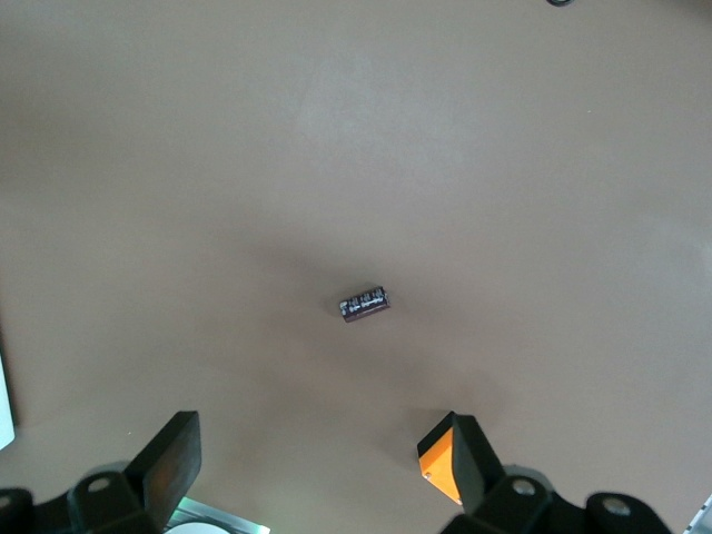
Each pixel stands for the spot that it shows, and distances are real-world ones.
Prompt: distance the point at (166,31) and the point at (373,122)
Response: Roughly 27.2 centimeters.

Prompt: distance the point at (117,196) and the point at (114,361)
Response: Roughly 23.2 centimeters.

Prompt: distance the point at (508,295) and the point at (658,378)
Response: Roughly 24.9 centimeters.

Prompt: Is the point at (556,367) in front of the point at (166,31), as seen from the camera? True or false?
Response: False.

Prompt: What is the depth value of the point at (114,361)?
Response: Roughly 60.5 centimeters.

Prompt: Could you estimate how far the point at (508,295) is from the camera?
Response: Roughly 57.4 centimeters.

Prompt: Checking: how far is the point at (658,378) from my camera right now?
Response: Roughly 59.6 centimeters.

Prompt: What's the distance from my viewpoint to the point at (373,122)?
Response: Roughly 53.1 centimeters.

